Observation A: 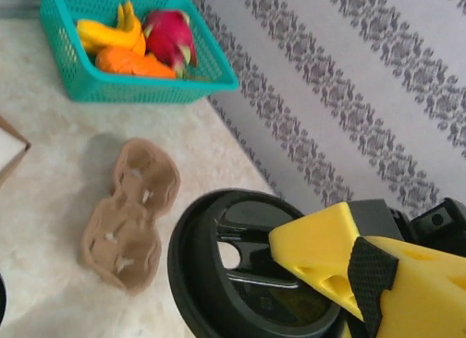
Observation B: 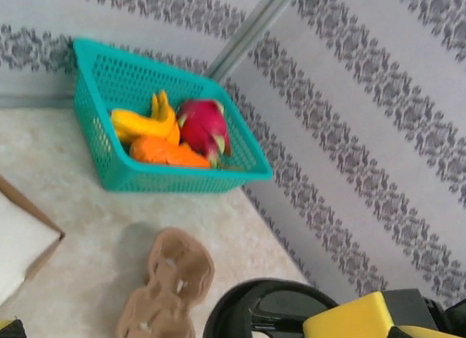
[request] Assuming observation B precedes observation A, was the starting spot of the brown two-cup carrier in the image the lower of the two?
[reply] yes
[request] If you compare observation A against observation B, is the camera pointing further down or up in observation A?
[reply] down
